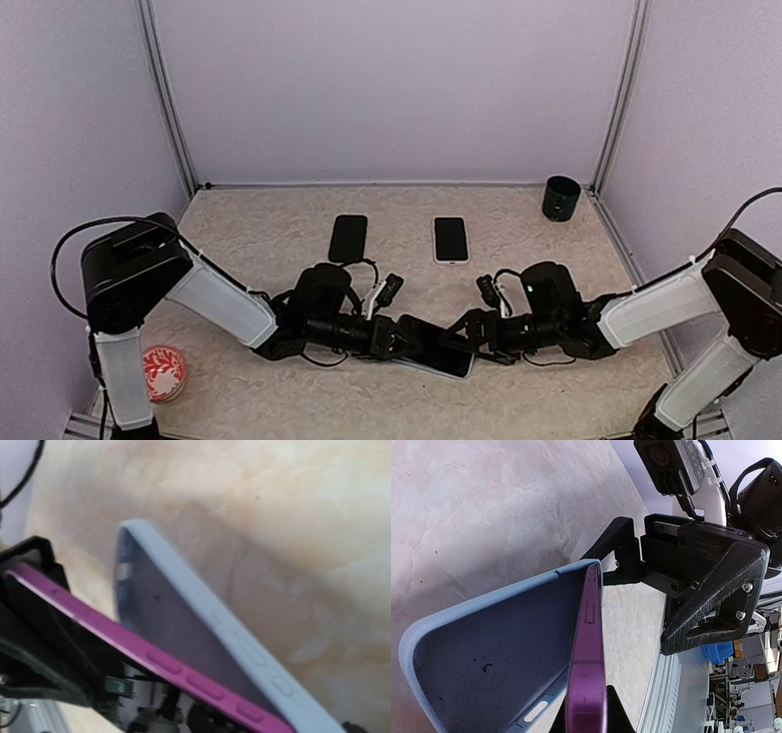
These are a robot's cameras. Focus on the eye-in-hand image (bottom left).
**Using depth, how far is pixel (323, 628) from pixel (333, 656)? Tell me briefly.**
11 mm or so.

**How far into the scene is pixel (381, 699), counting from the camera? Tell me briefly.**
That's 92 mm.

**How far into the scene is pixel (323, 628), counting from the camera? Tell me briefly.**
About 111 mm.

